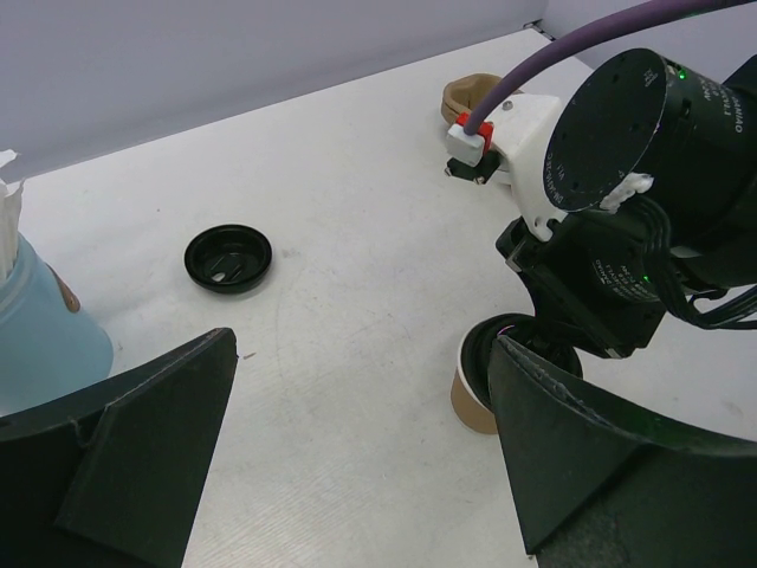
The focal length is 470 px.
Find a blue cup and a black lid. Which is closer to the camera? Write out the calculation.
Blue cup: pixel (56, 352), depth ≈ 36.0 cm
Black lid: pixel (227, 259), depth ≈ 50.5 cm
Comparison: 36.0 < 50.5
Answer: blue cup
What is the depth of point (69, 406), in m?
0.08
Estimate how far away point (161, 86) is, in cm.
60.4
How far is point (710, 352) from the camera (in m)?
0.48
